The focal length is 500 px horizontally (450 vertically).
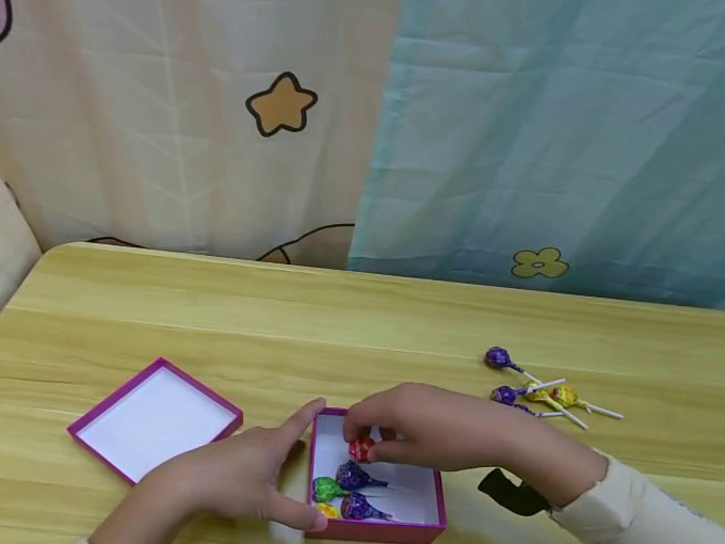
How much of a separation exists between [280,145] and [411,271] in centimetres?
28.8

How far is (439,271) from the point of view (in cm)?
78.3

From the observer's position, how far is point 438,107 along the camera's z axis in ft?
1.875

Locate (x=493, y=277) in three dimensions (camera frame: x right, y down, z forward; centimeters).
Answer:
(20.5, 1.1, 81.0)

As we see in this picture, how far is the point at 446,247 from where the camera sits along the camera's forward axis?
75.7cm

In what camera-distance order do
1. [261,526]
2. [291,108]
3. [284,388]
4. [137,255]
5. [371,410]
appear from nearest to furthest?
[371,410]
[261,526]
[284,388]
[291,108]
[137,255]

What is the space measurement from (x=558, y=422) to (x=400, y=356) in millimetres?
191

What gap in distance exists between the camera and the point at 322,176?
0.674 metres

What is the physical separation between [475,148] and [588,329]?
0.306m

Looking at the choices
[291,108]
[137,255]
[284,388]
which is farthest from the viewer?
[137,255]

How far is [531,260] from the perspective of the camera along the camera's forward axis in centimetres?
79.2

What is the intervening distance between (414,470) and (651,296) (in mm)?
583

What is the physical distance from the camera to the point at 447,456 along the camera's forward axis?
369mm

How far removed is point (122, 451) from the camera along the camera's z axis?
1.447 feet

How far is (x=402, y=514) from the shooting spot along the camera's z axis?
0.457 m

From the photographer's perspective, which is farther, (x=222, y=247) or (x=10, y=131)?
(x=222, y=247)

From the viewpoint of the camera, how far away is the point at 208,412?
1.581 feet

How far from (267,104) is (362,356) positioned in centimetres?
34.3

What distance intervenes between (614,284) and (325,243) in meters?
0.478

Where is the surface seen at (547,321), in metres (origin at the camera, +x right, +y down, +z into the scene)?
(0.247, 0.075, 0.689)

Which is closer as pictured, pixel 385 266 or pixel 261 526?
pixel 261 526

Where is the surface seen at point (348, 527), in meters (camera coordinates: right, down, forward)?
(-0.013, 0.254, 0.429)
